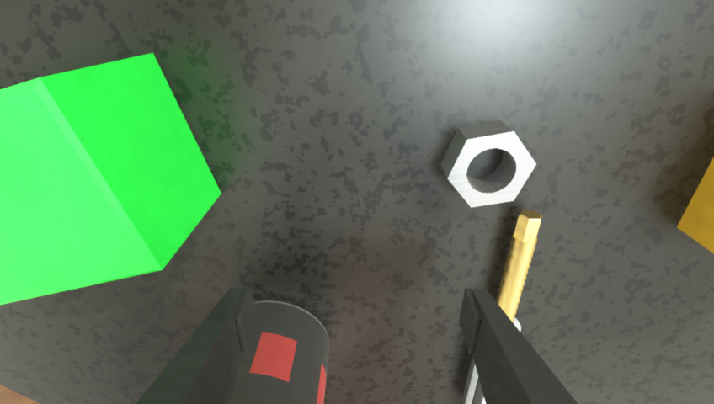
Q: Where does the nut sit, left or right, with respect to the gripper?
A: right
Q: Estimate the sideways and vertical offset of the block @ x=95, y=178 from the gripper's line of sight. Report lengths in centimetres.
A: left: 6.3 cm; up: 5.5 cm
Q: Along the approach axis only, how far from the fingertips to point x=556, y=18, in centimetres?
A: approx. 3.1 cm
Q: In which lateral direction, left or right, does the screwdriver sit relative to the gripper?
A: right
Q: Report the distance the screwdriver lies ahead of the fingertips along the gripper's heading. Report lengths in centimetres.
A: approx. 2.0 cm
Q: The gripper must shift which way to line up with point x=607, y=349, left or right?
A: right
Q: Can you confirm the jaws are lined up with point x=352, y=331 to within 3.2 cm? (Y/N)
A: N
